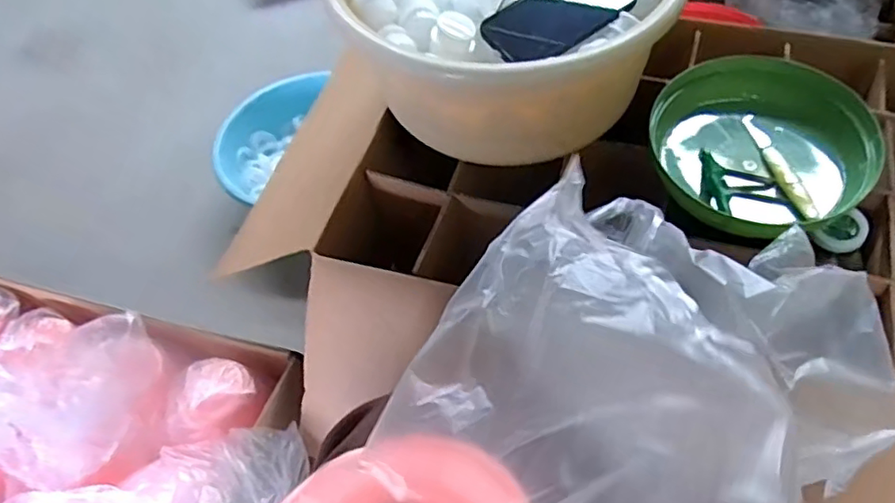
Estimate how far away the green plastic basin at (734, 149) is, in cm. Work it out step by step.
Endpoints: (648, 144), (886, 144)
Real size ≈ 24.9 cm
Size in the image = 886 − 648 = 238 px
Focal length ≈ 590 px
Depth = focal length × real size ÷ size in the image = 590 × 24.9 ÷ 238 = 61.7 cm
